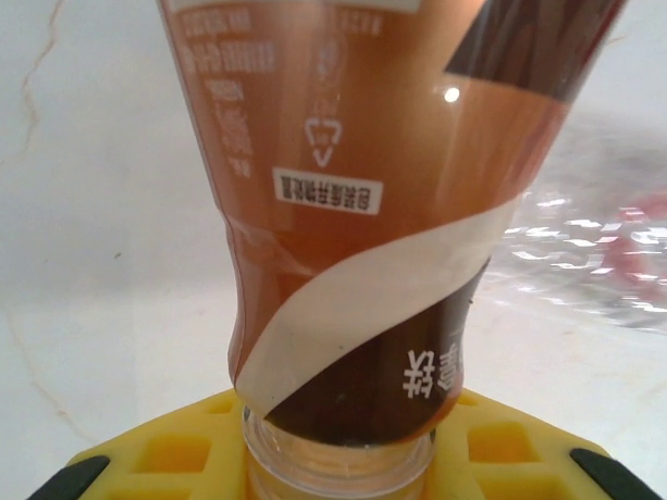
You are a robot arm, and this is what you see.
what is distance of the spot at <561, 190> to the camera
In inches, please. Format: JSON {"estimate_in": 7.9}
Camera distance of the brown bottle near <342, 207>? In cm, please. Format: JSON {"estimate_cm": 5.2}
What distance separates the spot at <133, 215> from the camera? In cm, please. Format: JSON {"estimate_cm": 19.5}
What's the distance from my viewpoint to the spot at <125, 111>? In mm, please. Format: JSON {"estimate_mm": 200}
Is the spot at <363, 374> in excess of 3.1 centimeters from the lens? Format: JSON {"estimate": true}
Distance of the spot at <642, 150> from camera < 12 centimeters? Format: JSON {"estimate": false}
